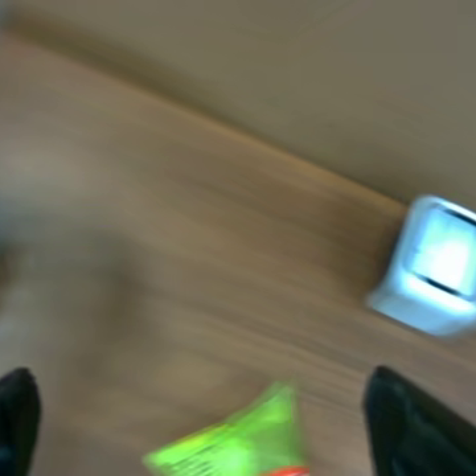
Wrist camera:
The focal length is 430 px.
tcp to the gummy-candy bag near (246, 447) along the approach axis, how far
about 18.3 centimetres
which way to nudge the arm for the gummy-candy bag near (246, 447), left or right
right
